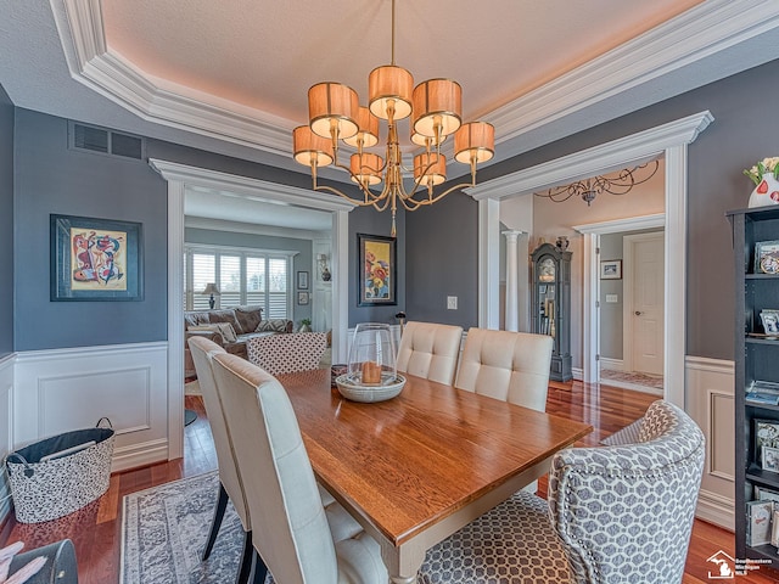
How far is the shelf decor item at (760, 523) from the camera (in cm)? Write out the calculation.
Edge pixels: (760, 500), (760, 546)
Actual span ~ 20.4 cm
Apparent span = 546 - 500 = 46 px
Focal length ~ 370 px
Depth = focal length * actual span / apparent span = 370 * 20.4 / 46 = 164.1 cm
